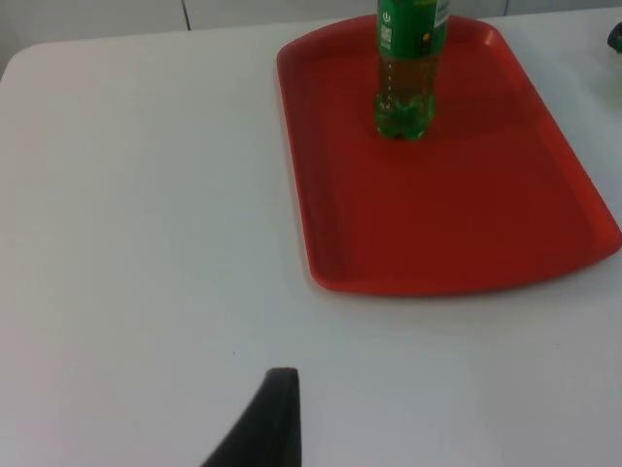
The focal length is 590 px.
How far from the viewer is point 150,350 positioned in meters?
0.447

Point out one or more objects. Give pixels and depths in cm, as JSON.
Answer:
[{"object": "red tray", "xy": [466, 233], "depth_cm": 50.6}]

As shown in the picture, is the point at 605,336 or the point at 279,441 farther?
the point at 605,336

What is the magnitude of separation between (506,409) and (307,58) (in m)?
0.437

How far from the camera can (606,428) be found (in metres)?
0.399

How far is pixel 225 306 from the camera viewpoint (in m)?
0.469

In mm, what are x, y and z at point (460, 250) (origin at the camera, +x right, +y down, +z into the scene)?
(121, 5, 495)

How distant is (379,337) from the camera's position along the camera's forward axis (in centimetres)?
44.8

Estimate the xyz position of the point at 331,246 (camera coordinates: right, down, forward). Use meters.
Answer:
(0.014, 0.002, 0.501)

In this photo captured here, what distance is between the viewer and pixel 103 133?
609mm

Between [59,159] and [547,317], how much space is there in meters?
0.466

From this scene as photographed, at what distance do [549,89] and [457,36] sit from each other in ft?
0.403

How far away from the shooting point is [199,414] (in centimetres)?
41.3

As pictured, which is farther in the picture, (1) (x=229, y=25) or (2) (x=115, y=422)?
(1) (x=229, y=25)

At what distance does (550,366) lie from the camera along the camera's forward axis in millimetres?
429

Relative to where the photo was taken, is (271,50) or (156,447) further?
(271,50)

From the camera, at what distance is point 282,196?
0.545m

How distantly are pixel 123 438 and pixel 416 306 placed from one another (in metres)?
0.231
